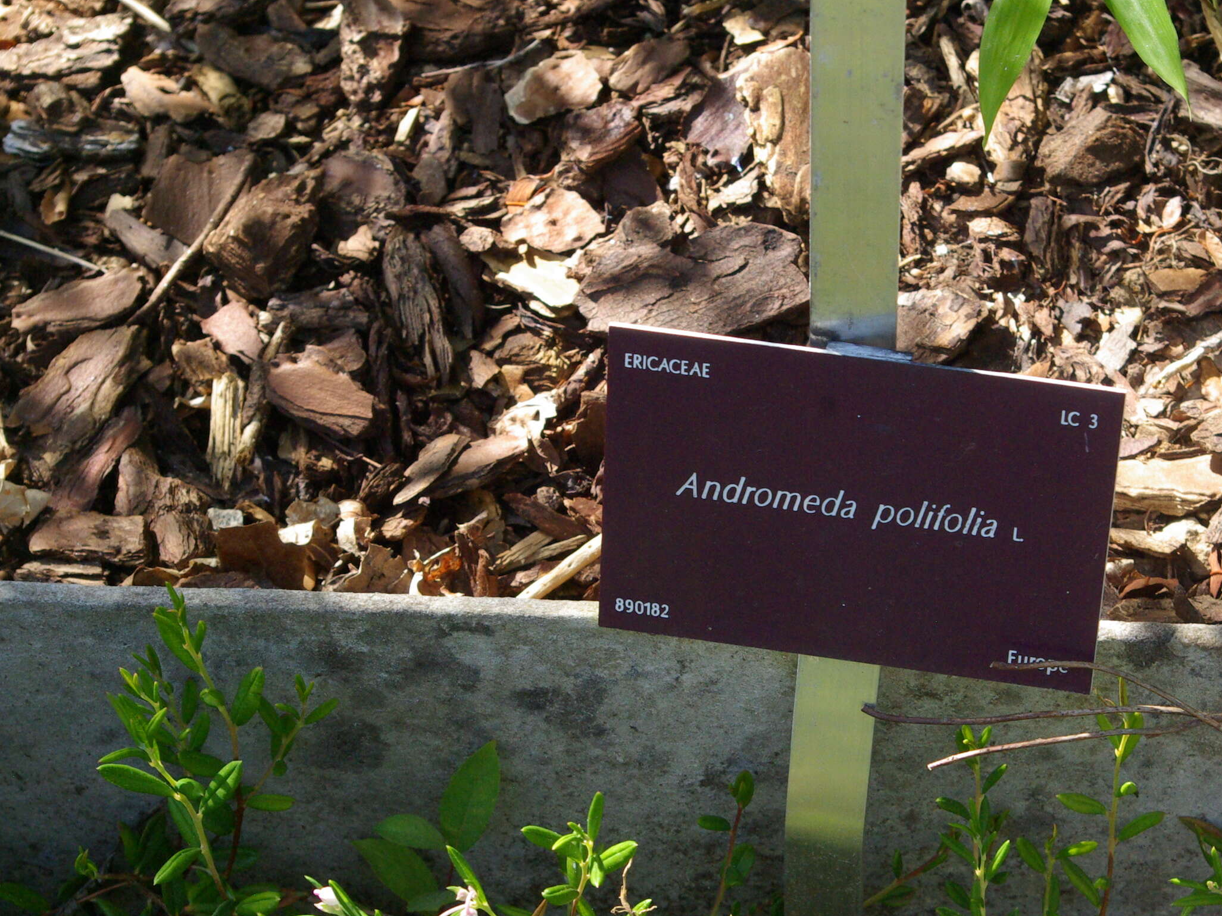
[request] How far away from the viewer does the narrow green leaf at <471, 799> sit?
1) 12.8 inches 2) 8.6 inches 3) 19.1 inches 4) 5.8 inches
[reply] 1
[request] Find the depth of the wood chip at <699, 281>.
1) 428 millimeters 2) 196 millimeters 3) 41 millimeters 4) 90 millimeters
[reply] 1
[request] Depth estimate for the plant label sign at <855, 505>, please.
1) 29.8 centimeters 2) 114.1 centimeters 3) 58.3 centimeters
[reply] 1
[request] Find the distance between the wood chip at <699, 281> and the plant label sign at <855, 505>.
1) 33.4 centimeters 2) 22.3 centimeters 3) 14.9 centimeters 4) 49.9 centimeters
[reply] 3
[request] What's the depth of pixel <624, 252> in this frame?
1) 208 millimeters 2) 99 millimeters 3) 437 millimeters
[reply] 3
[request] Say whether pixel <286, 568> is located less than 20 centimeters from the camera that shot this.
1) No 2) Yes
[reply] 1
